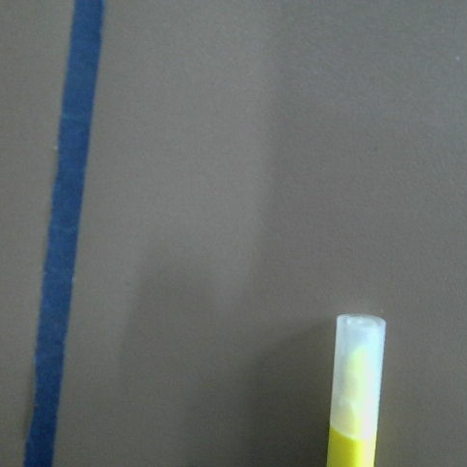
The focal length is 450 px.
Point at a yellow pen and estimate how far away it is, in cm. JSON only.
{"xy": [359, 336], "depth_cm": 14.3}
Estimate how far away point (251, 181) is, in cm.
14.7
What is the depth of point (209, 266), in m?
0.150
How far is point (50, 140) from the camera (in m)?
0.145
